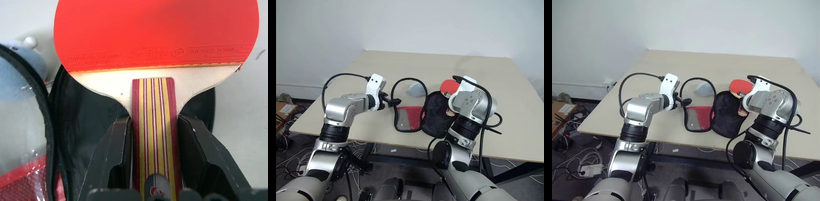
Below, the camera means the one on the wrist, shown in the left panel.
range to pixel column 222, row 102 (meters) ... 0.166
sensor-to-table tennis paddle at column 156, row 33 distance (meters) ... 0.103
d(the table tennis paddle at column 156, row 33, pixel column 109, row 23) (meters) ... 0.031
depth at pixel column 100, row 36 (meters) ... 0.106
